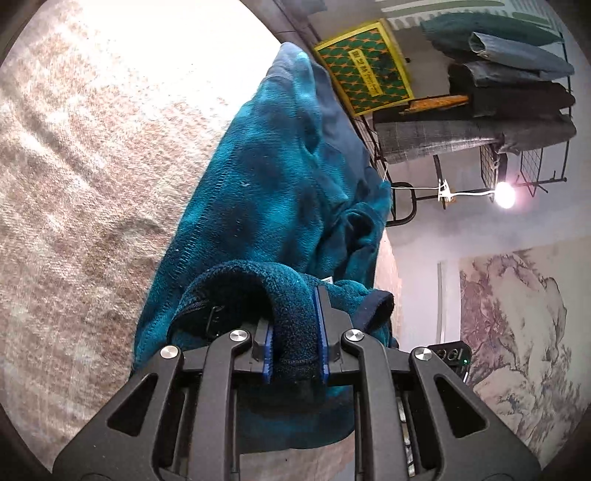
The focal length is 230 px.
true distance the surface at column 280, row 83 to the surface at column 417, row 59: 38.4 inches
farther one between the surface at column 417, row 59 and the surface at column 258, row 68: the surface at column 417, row 59
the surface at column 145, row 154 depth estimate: 5.0 inches
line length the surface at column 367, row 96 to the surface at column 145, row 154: 33.4 inches
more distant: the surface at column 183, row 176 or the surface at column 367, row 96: the surface at column 367, row 96
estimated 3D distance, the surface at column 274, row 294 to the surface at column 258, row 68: 11.0 inches
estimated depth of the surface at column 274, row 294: 3.4 inches
